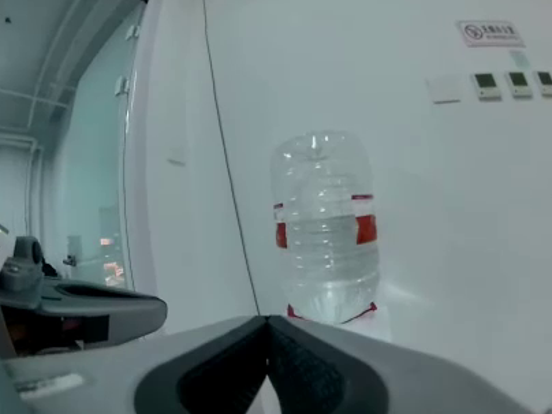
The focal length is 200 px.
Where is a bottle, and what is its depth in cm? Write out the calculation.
Position in the image: (320, 174)
Opposite edges: (277, 230), (375, 224)
Size in the image = sqrt((375 - 277)^2 + (230 - 224)^2) = 98 px
Physical size ≈ 21.9 cm
Distance = focal length * physical size / size in the image = 200 * 21.9 / 98 = 44.7 cm
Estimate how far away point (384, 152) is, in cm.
56.0
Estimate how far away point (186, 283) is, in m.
0.82
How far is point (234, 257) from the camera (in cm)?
79.0
